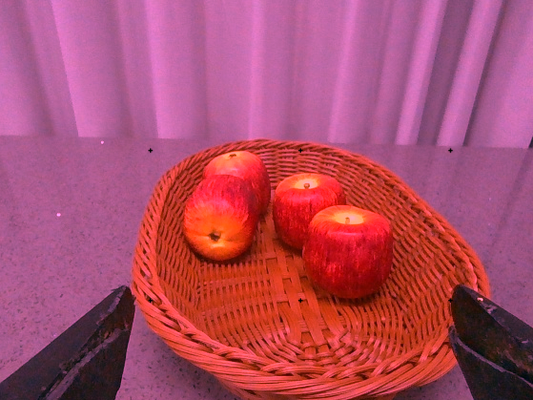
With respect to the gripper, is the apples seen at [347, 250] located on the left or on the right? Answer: Right
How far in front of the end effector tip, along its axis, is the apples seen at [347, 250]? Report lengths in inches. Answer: Approx. 5.7 inches
